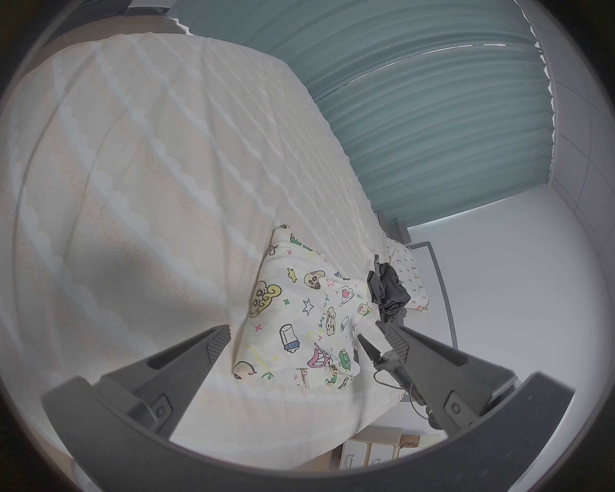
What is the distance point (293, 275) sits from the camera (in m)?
0.219

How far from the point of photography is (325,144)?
70.0 cm

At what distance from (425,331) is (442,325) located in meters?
0.152

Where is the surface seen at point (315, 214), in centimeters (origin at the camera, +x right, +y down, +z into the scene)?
(2.2, -7.7, 40.2)

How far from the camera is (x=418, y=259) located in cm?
153.0

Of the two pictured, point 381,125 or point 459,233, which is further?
point 459,233

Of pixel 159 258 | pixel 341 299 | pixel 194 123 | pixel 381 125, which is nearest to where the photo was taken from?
pixel 159 258

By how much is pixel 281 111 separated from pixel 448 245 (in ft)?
6.199

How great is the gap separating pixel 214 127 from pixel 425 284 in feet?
5.838

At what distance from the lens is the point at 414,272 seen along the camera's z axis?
4.497 ft

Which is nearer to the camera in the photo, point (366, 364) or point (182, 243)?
point (182, 243)

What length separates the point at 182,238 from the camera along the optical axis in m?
0.141

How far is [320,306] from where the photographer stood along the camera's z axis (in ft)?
0.813

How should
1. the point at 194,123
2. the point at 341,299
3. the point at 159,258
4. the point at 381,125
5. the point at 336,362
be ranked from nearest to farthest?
the point at 159,258 < the point at 194,123 < the point at 336,362 < the point at 341,299 < the point at 381,125

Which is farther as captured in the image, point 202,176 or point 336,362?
point 336,362

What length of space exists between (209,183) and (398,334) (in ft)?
0.774

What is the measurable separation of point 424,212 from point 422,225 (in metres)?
0.180

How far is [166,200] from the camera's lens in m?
0.134

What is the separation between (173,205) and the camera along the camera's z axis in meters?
0.139

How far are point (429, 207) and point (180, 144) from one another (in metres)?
2.125

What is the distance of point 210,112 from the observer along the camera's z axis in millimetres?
197

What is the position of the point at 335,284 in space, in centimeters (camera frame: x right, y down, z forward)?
(5.4, 7.0, 29.7)

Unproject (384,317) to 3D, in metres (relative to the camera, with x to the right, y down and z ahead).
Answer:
(0.369, 0.334, 0.701)
